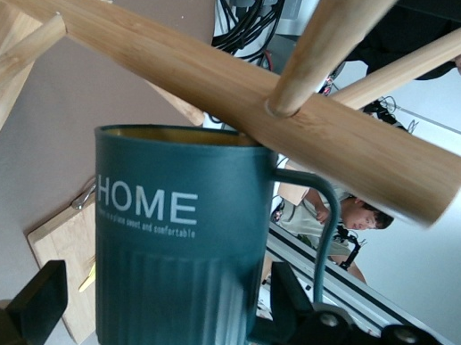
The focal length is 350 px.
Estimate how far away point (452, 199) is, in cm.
9.1
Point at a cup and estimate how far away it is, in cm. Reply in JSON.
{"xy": [184, 193], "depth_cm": 11.9}
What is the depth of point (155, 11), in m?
0.385
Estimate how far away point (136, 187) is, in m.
0.122
